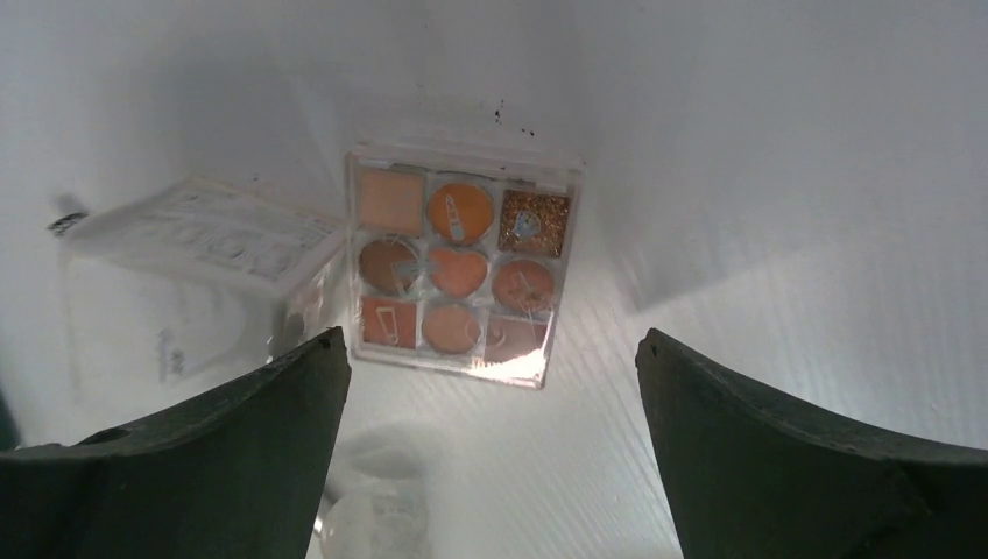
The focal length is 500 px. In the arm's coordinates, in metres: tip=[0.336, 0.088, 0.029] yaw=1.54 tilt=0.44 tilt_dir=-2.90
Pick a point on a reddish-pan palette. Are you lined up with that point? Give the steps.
Reddish-pan palette: at (460, 274)
Going straight down, the gripper lands at: (496, 319)
Gap right in the picture ≈ -0.010 m
Gap up in the picture ≈ 0.016 m
Picture right, in the arm's axes = (cos(yaw), sin(yaw)) = (cos(1.54), sin(1.54)) = (0.031, 1.000)
Picture up, in the arm's axes = (-sin(yaw), cos(yaw)) = (-1.000, 0.031)
Move = gap right · picture right + gap up · picture up = -0.010 · (0.031, 1.000) + 0.016 · (-1.000, 0.031) = (-0.016, -0.010) m
Goal = tip + move = (0.336, 0.088) + (-0.016, -0.010) = (0.320, 0.078) m
Length of the move = √((-0.016)² + (-0.010)²) = 0.019 m
Lined up (within 0.02 m)? 0.019 < 0.02, so yes
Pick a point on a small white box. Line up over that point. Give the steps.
Small white box: at (210, 239)
Going straight down, the gripper lands at: (496, 319)
Gap right in the picture ≈ -0.067 m
Gap up in the picture ≈ 0.036 m
Picture right, in the arm's axes = (cos(yaw), sin(yaw)) = (cos(1.54), sin(1.54)) = (0.031, 1.000)
Picture up, in the arm's axes = (-sin(yaw), cos(yaw)) = (-1.000, 0.031)
Move = gap right · picture right + gap up · picture up = -0.067 · (0.031, 1.000) + 0.036 · (-1.000, 0.031) = (-0.038, -0.066) m
Goal = tip + move = (0.336, 0.088) + (-0.038, -0.066) = (0.298, 0.022) m
Length of the move = √((-0.038)² + (-0.066)²) = 0.076 m
Already lined up (within 0.02 m)? 0.076 ≥ 0.02, so no
